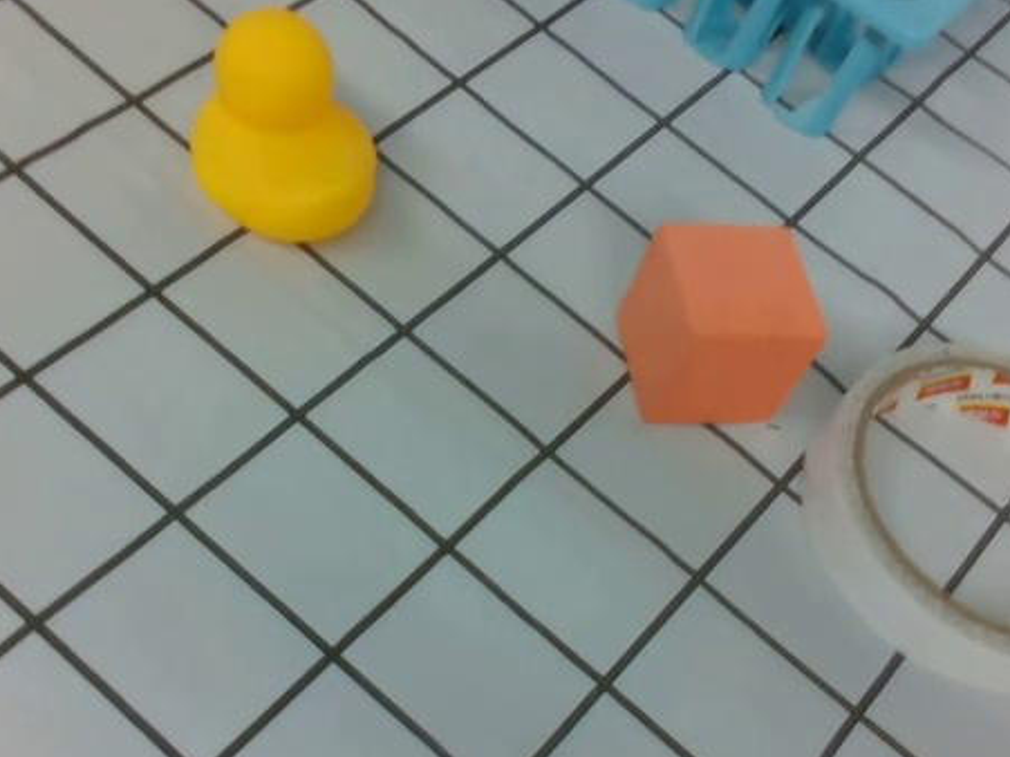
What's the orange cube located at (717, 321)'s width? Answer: 54 millimetres
